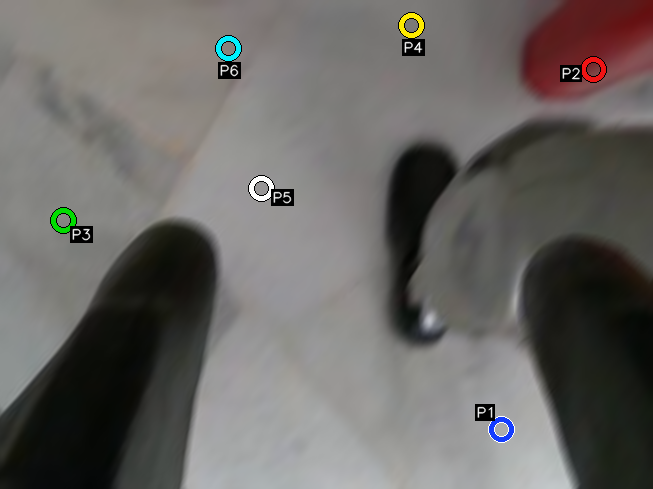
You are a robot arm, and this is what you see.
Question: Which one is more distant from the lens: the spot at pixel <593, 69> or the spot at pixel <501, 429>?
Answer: spot at pixel <501, 429>

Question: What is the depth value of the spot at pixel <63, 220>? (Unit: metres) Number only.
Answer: 0.649

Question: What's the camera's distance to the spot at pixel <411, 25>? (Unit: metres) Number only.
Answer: 0.598

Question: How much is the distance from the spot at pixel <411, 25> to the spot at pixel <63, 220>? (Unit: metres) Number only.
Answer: 0.403

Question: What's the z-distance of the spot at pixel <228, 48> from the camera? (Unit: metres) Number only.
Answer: 0.613

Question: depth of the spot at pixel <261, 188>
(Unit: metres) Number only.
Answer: 0.625

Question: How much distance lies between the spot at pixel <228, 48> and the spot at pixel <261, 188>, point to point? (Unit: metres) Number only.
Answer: 0.140

